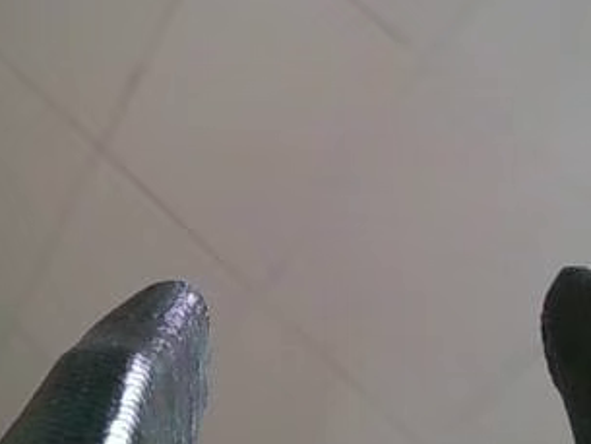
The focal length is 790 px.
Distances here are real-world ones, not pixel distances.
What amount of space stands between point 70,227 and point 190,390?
0.699 meters

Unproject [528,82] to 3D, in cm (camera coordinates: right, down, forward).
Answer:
(15.4, -9.2, 51.6)

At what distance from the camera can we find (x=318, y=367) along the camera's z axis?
661 mm

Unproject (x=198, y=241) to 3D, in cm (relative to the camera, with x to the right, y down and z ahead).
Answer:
(-8.3, 1.7, 68.5)

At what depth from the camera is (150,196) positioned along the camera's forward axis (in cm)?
70.1

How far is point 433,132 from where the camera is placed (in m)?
0.556

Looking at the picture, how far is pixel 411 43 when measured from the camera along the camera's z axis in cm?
54.7

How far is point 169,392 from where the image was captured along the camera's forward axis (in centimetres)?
7.8

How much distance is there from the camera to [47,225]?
772mm

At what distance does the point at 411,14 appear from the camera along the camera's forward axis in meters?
0.541

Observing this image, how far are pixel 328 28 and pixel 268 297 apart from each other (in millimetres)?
229

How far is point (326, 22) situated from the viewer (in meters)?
0.573

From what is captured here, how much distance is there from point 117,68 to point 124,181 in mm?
99

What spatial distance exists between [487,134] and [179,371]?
1.585ft

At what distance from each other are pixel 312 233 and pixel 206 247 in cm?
10.8

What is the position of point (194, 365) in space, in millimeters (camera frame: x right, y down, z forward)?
(-12, 17, 93)

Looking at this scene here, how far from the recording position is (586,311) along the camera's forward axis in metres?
0.089
